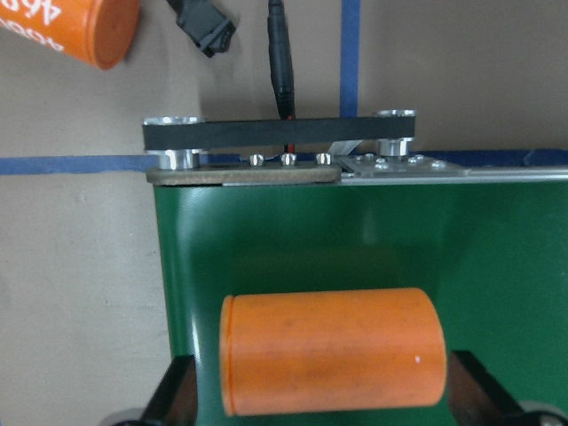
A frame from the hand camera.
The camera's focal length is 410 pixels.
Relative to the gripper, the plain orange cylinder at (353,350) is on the right.
